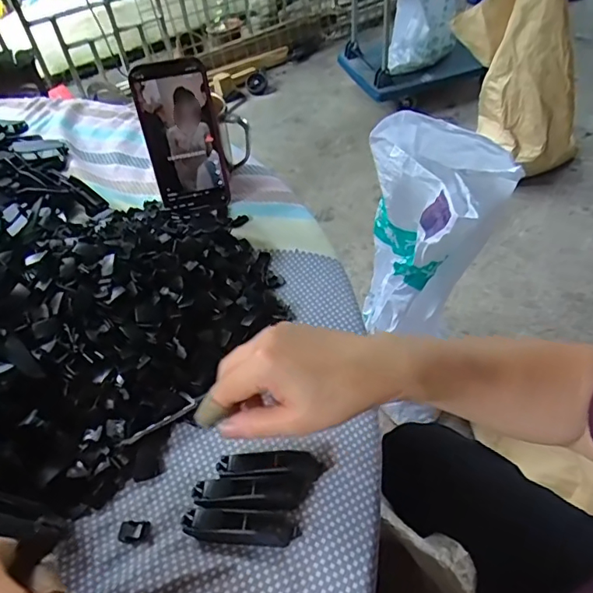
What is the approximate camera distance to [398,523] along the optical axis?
58.4 cm

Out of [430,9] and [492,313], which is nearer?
[492,313]

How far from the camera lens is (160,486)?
366 mm

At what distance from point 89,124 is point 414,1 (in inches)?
71.68

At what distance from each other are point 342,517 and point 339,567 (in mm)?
31

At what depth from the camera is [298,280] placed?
1.624ft

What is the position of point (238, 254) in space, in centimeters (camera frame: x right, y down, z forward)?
(-5.5, -4.1, 48.2)

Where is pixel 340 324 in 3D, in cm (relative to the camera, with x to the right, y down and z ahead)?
(4.0, 2.5, 45.7)

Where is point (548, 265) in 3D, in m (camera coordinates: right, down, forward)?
(0.813, -0.099, 1.627)

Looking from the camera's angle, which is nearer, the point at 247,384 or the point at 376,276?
the point at 247,384

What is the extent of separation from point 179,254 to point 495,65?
1.674 m

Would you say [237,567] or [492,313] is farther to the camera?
[492,313]

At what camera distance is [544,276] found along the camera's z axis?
1.580m

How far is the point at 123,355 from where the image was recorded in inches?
15.62

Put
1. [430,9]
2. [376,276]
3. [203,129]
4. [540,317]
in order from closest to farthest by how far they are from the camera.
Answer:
[203,129] → [376,276] → [540,317] → [430,9]

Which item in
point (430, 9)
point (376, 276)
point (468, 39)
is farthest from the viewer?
point (430, 9)

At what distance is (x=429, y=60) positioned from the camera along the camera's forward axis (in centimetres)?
233.6

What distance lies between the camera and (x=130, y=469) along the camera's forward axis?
37.2 centimetres

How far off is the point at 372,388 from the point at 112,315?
0.744 feet

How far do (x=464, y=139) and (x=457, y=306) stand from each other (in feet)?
2.109

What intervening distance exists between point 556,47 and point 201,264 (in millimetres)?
1594

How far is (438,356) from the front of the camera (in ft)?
1.055

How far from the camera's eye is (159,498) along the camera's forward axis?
0.360 m
